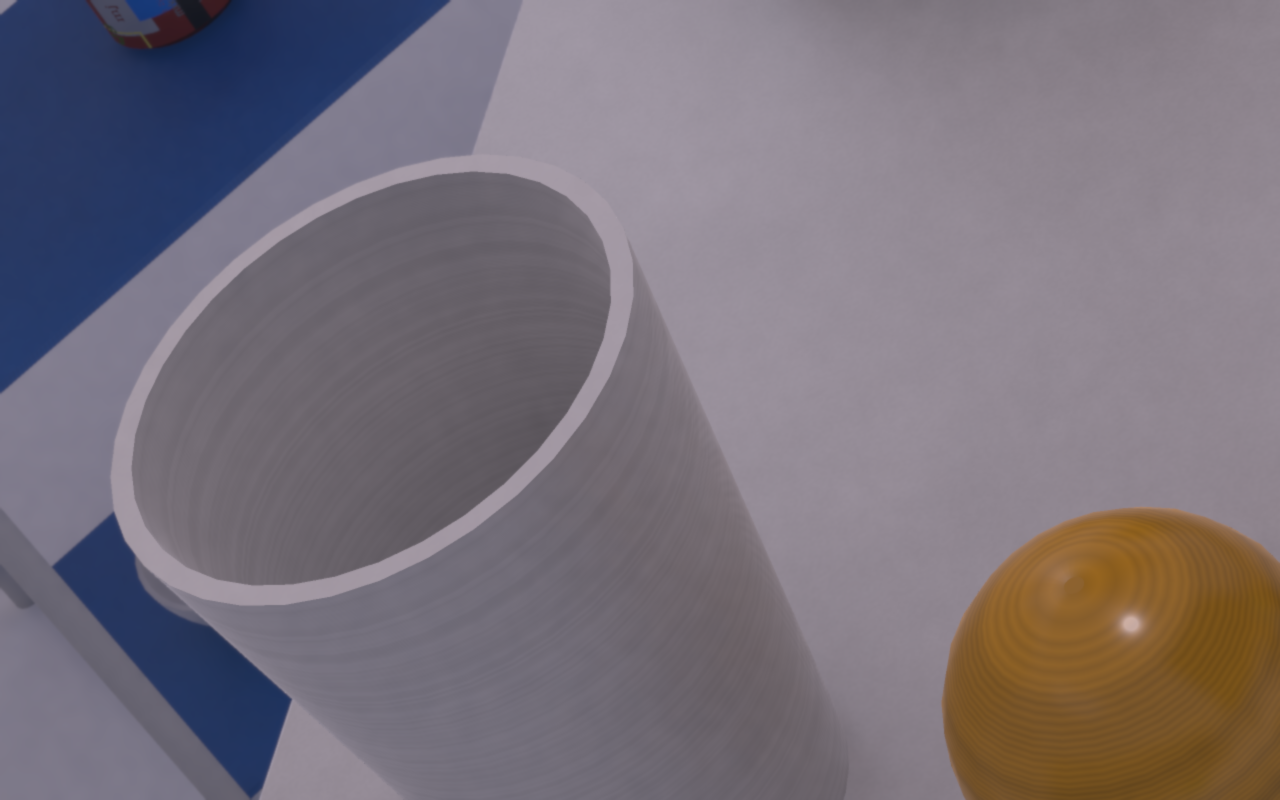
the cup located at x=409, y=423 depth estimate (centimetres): 50.0
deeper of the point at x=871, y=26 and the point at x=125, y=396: point at x=125, y=396
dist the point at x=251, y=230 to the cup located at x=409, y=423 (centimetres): 175.3
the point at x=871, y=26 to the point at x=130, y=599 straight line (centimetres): 148.3
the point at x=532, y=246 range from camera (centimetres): 47.8
